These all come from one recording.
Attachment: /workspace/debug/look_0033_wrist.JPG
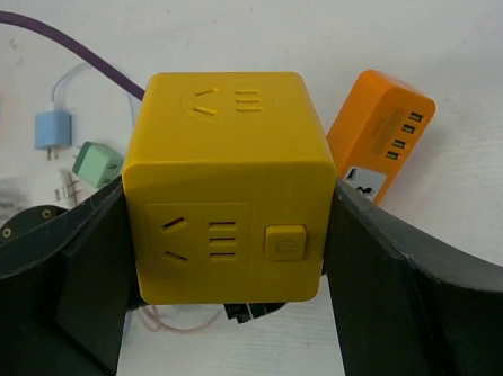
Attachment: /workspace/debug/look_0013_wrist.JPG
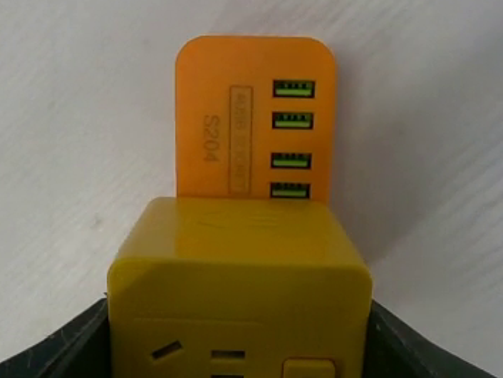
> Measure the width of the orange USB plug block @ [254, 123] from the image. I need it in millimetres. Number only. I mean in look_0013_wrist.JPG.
47
